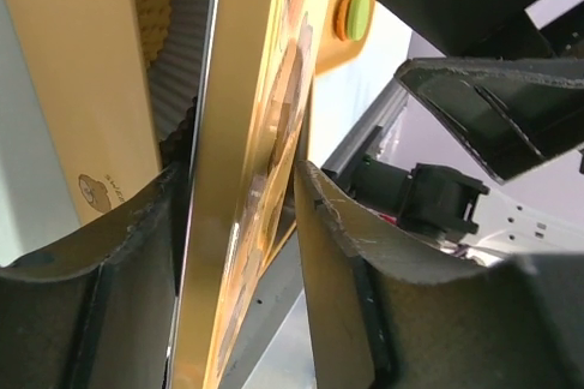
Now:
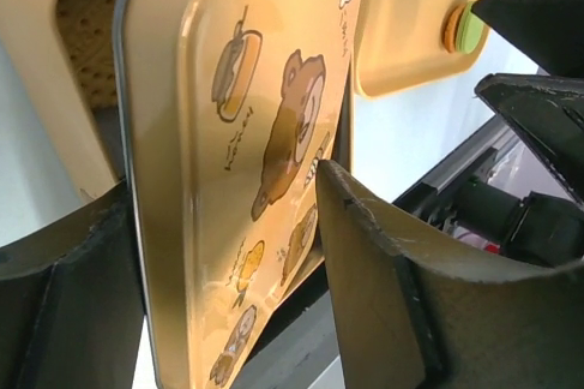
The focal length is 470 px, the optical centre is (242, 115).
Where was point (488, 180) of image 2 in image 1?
[377, 157]
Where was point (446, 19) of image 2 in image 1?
[336, 8]
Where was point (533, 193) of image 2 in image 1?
[419, 165]
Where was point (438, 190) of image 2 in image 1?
[337, 173]
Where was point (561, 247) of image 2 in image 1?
[448, 211]
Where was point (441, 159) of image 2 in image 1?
[338, 143]
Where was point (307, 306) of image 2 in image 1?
hidden
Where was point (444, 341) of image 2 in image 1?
on the gripper
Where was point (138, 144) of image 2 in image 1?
moved
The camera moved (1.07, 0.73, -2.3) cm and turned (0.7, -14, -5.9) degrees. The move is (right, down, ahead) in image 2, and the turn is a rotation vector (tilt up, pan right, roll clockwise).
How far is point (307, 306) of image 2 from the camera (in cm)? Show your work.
Match in image 1: hidden, so can't triangulate
Depth by eye ≈ 38.8 cm
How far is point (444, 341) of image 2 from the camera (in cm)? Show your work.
Match in image 1: it moves with the camera, so can't triangulate
Depth by eye ≈ 5.9 cm
